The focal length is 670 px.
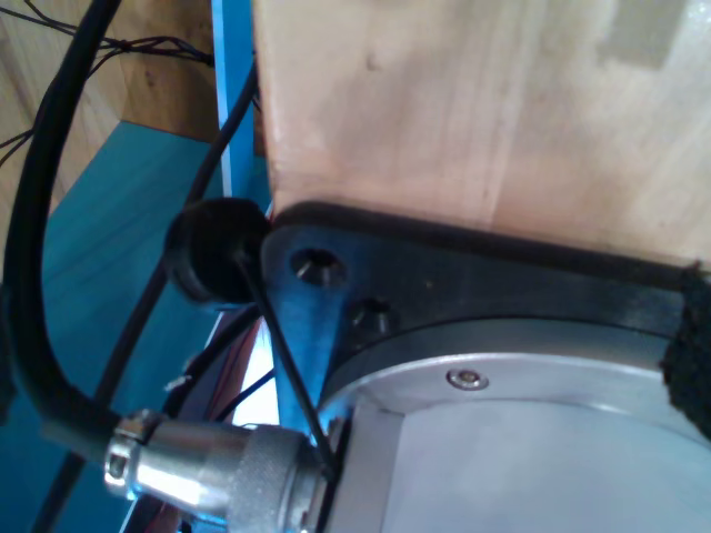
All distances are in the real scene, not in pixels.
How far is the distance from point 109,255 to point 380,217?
3.490 ft

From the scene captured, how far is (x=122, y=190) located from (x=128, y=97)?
0.630ft

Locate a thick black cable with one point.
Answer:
(28, 279)

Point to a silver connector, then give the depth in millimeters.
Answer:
(212,468), 149 millimeters

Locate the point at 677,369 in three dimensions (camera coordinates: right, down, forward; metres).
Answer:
(0.058, 0.018, 0.122)

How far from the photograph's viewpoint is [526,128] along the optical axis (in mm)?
110

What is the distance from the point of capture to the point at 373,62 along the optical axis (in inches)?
4.25

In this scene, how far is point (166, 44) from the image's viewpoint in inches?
45.57

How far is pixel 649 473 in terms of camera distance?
4.87 inches

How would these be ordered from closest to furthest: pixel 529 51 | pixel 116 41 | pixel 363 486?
pixel 529 51 < pixel 363 486 < pixel 116 41

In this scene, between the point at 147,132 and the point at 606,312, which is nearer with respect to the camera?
the point at 606,312

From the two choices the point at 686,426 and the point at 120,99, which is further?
the point at 120,99

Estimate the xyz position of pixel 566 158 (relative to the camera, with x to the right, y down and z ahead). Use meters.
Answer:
(0.035, -0.019, 0.113)

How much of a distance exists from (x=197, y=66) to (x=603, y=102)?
1.157 m

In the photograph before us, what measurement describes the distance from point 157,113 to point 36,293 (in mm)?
1200

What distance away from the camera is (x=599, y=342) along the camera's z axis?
4.84 inches

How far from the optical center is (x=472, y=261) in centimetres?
12.8

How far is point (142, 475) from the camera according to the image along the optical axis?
0.149 m

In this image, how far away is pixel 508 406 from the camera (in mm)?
134
